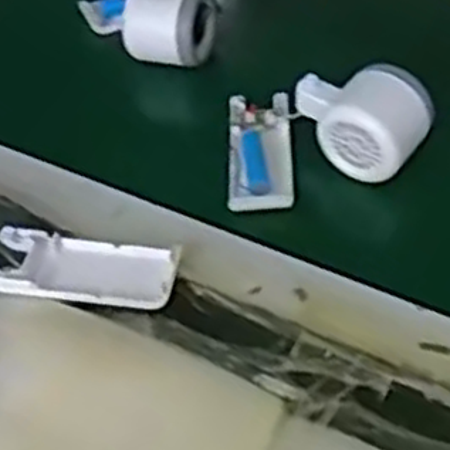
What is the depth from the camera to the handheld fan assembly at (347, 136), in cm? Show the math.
Edge pixels: (228, 159), (433, 105)
True span parallel to the image plane ≈ 13.4 cm
Apparent span = √((433 − 228)² + (159 − 105)²) = 212 px
Focal length ≈ 940 px
Depth = focal length × true span / apparent span = 940 × 13.4 / 212 = 59.4 cm
